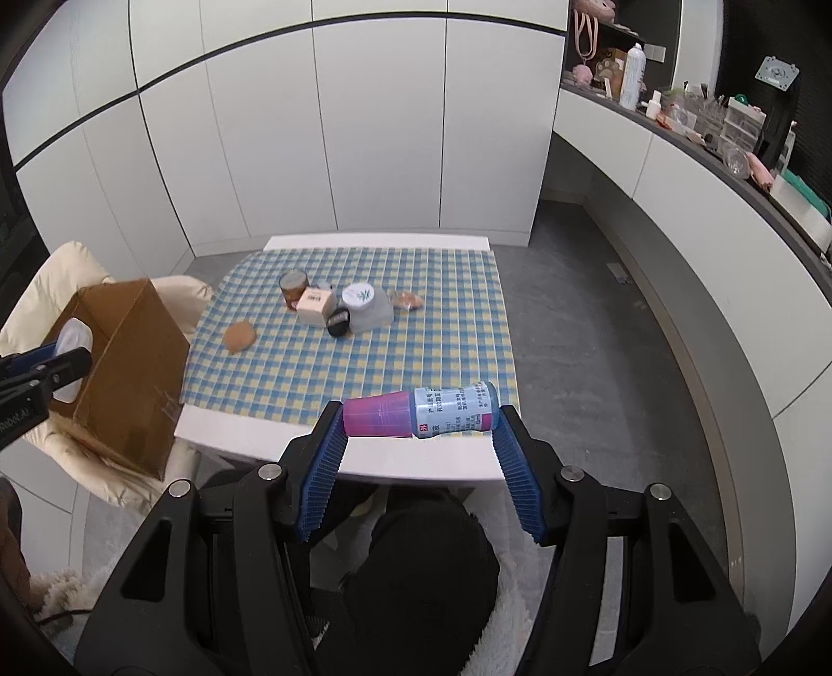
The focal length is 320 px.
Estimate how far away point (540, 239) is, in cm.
151.7
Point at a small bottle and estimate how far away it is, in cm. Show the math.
Pixel: (423, 412)
Edge pixels: (418, 388), (424, 438)
Size in pixels = sqrt((424 - 418)**2 + (438 - 388)**2) = 50 px
Actual size ~ 1.8 cm
Distance = focal length * actual size / size in pixels = 320 * 1.8 / 50 = 11.5 cm
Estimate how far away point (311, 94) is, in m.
0.914
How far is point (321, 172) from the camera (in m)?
1.183
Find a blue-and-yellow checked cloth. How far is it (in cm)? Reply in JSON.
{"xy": [455, 341], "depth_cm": 53.0}
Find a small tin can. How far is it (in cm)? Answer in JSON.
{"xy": [293, 282], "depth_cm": 54.1}
